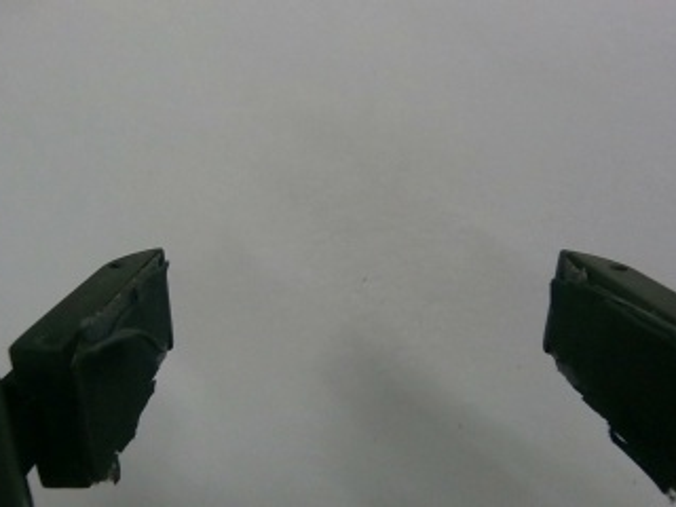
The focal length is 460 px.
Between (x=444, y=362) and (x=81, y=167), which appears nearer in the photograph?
(x=444, y=362)

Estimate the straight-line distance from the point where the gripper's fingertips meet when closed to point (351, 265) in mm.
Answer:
53

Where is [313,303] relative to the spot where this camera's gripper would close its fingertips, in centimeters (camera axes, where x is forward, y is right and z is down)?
(4.6, -1.1, 1.1)

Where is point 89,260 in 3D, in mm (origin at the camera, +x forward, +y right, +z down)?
(165, -92, 3)

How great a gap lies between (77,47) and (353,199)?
16.0cm

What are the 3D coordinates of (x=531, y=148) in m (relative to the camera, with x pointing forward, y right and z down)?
(0.191, 0.079, -0.043)

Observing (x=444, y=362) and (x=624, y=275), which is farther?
(x=444, y=362)

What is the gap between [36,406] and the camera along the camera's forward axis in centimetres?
6.3

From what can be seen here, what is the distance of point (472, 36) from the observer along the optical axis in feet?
0.731

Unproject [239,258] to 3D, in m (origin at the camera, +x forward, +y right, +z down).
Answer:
(0.166, -0.036, 0.002)

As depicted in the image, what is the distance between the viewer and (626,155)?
19.0 cm

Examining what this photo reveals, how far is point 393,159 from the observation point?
18.8cm

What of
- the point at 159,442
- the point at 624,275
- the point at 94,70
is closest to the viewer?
the point at 624,275

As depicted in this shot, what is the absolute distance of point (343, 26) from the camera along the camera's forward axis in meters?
0.226

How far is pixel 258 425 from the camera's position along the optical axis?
5.55 inches

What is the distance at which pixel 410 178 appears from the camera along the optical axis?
184mm

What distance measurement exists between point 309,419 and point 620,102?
0.185 m

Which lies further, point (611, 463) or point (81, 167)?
point (81, 167)

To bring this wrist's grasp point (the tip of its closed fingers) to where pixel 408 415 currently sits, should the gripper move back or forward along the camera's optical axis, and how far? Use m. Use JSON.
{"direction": "forward", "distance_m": 0.031}

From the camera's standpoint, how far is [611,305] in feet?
0.258

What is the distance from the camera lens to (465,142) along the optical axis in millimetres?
192

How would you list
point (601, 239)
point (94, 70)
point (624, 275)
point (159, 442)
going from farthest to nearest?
point (94, 70) → point (601, 239) → point (159, 442) → point (624, 275)

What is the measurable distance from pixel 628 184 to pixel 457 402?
11.2cm

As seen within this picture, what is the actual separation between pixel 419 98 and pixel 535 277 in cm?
9.2

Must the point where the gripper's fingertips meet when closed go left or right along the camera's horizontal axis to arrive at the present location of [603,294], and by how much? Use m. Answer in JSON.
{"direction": "right", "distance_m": 0.042}

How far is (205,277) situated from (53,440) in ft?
0.327

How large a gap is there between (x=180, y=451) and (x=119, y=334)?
0.080m
